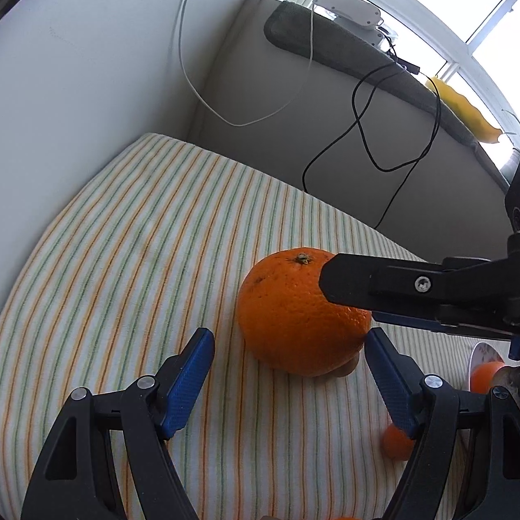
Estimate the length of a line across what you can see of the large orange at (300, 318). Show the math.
Actual size ~ 6.5 cm
Endpoints: (262, 259), (333, 369)
Size in pixels = sqrt((333 - 262)**2 + (369 - 259)**2) = 131 px
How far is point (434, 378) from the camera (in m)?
0.070
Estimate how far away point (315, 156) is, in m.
0.403
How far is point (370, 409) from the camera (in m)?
0.146
